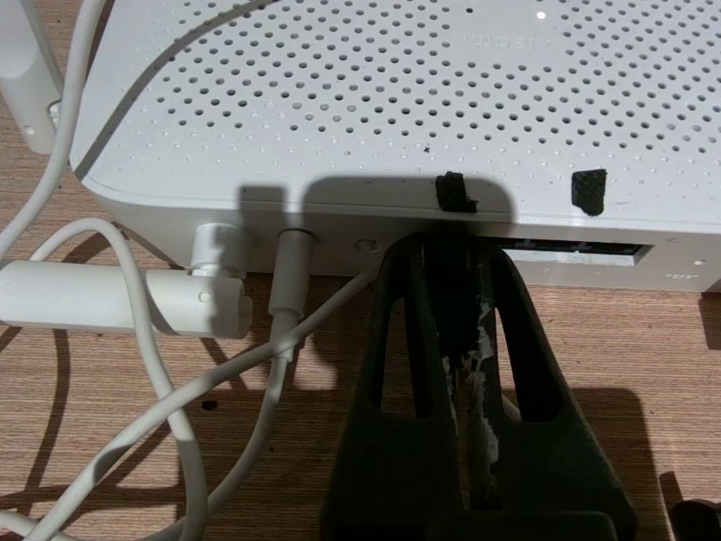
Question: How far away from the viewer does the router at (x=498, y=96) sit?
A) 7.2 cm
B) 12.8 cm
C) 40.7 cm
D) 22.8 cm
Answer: B

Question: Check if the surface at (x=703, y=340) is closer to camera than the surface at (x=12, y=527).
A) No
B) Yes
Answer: A

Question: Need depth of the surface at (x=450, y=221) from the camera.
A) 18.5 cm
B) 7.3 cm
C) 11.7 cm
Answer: C

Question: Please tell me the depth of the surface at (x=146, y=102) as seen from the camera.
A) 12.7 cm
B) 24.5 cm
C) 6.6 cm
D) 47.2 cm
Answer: A

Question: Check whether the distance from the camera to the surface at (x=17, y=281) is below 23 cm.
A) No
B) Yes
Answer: B

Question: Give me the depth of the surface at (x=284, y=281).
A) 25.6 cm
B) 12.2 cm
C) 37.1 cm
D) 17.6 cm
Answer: B

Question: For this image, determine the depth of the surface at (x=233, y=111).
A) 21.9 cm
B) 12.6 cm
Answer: B

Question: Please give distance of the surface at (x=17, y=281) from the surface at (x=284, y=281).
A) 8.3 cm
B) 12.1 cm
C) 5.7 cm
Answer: C

